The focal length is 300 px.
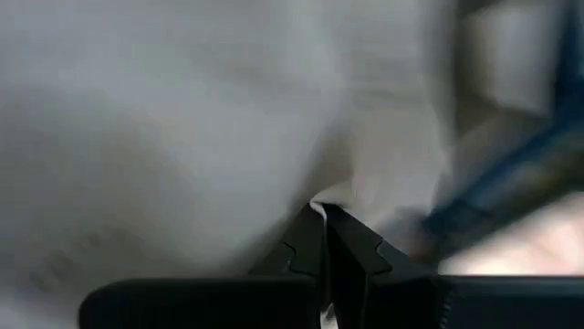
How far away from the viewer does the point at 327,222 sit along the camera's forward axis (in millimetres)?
88

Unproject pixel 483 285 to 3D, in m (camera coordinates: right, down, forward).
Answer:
(0.022, 0.014, 0.035)

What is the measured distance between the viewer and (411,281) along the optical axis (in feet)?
0.14

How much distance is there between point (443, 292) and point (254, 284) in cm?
2.2

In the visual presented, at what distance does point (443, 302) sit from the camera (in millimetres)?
35

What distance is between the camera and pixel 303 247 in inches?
2.78

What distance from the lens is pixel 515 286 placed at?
0.114 ft

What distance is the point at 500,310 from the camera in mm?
35

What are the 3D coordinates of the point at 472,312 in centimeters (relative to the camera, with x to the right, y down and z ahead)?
(2.1, 1.8, 3.5)

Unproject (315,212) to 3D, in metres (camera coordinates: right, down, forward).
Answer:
(0.006, 0.015, 0.095)

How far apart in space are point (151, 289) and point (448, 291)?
35mm

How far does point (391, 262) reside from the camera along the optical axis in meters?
0.06

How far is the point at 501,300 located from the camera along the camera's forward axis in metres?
0.04

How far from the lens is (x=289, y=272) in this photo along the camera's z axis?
59 millimetres
